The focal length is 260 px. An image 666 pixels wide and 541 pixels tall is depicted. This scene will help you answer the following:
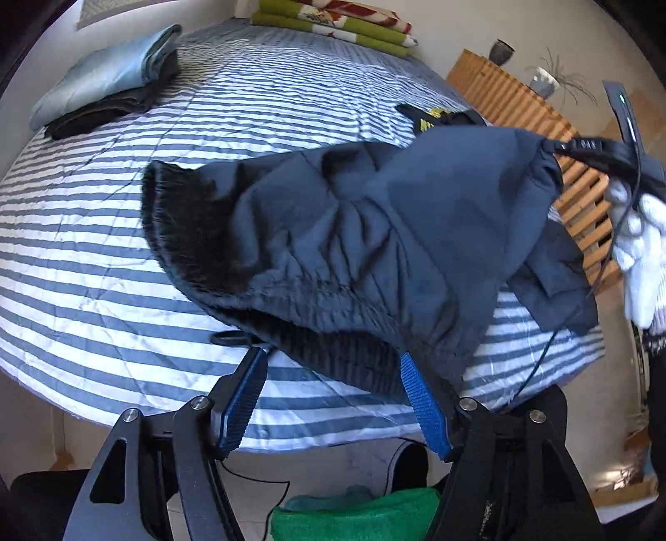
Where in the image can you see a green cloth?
(354, 516)

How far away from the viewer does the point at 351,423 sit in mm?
164

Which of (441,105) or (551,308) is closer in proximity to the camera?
(551,308)

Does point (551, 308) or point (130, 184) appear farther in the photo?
point (551, 308)

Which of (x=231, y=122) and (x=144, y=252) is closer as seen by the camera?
(x=144, y=252)

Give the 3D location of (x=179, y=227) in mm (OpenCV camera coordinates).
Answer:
(-99, -37, 145)

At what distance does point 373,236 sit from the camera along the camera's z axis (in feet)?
0.69

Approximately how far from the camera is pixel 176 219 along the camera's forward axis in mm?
143

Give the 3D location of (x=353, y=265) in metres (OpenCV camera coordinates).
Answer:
(0.016, -0.015, 0.195)

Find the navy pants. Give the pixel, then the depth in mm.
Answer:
(375,233), 211 mm

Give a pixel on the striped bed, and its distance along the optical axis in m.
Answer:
[125,250], 0.170 m

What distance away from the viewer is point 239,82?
0.32 metres

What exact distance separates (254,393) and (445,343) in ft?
0.55

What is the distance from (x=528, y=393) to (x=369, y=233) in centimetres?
26.8

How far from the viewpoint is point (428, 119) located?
0.40m

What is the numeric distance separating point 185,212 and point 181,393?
123 mm

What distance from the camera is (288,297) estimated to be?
5.57 inches

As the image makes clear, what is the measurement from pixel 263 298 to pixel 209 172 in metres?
0.15

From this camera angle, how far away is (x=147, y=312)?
158mm

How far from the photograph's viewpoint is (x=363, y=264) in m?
0.20
